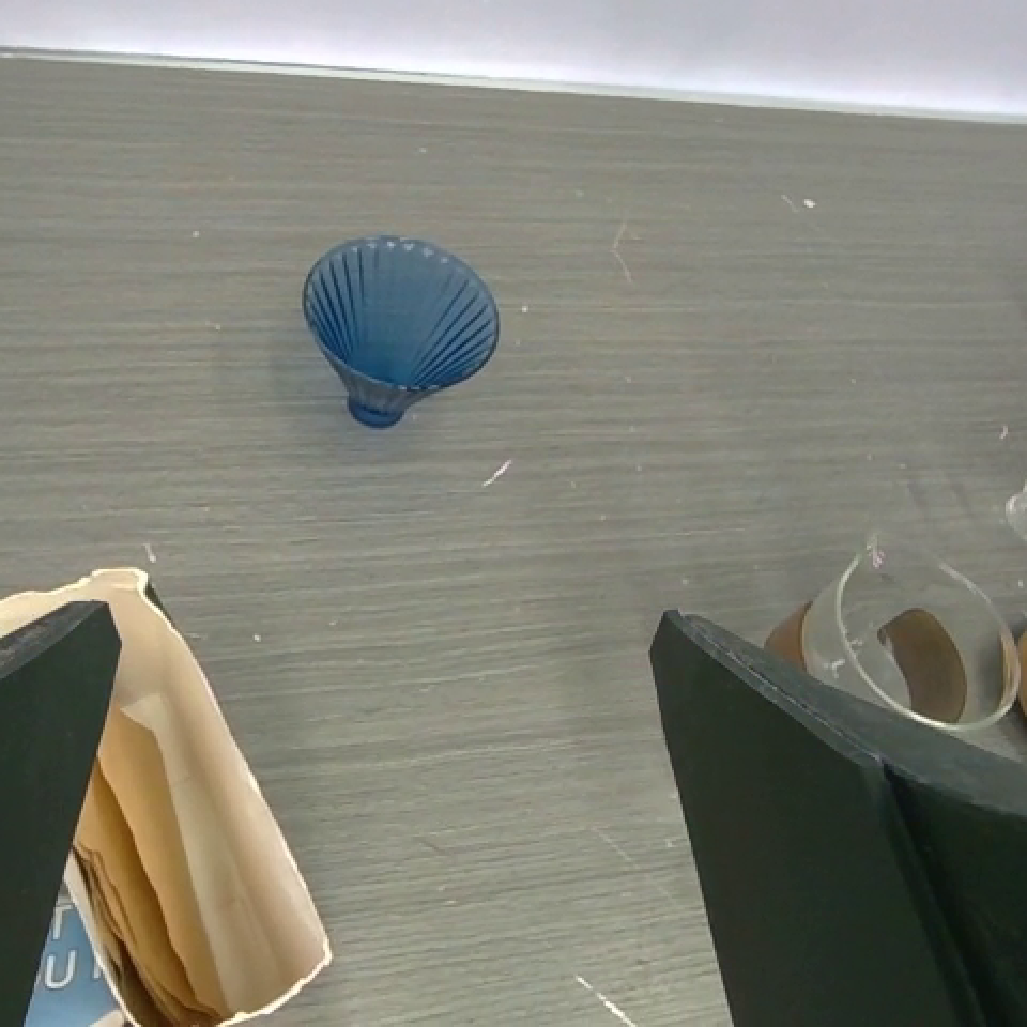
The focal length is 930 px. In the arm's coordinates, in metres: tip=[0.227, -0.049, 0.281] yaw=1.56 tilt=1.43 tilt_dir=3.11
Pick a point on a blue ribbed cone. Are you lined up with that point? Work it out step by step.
Blue ribbed cone: pixel (403, 315)
Where the gripper would land if lowered straight down: (280, 908)
Error right in the picture ~ 0.042 m
Error up in the picture ~ 0.277 m
Picture right, in the arm's axes = (cos(yaw), sin(yaw)) = (cos(1.56), sin(1.56)) = (0.011, 1.000)
Picture up, in the arm's axes = (-sin(yaw), cos(yaw)) = (-1.000, 0.011)
Move = error right * picture right + error up * picture up = 0.042 * (0.011, 1.000) + 0.277 * (-1.000, 0.011) = (-0.277, 0.045) m
Target = tip + move = (0.227, -0.049) + (-0.277, 0.045) = (-0.050, -0.004) m
Length of the move = sqrt((-0.277)**2 + 0.045**2) = 0.281 m
Lined up (within 0.02 m)? 0.281 >= 0.02, so no
